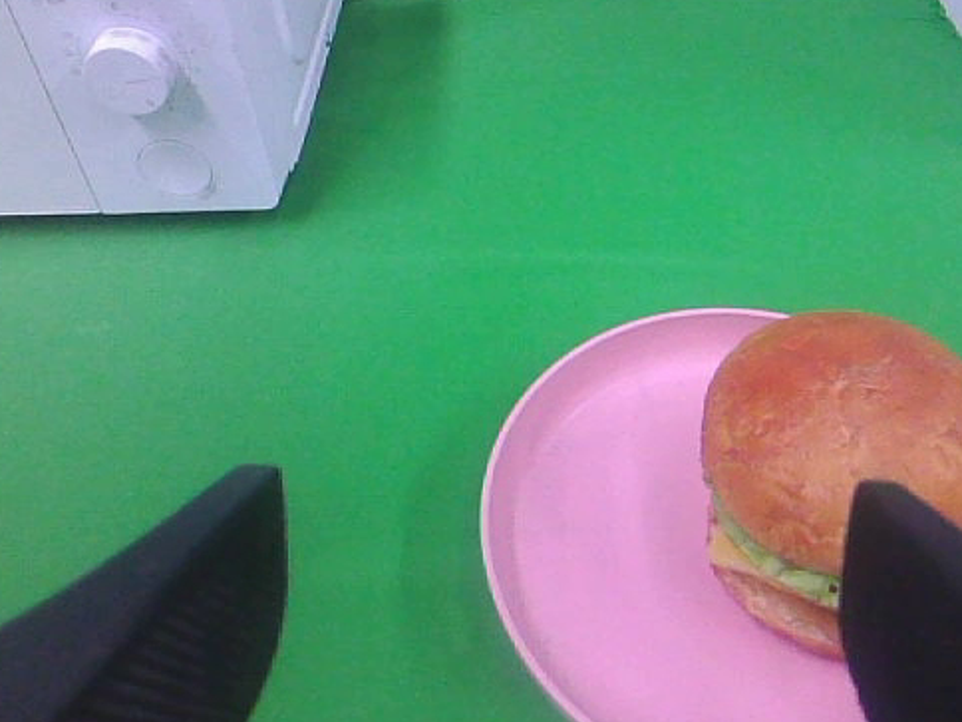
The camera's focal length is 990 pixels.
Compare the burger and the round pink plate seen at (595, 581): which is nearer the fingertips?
burger
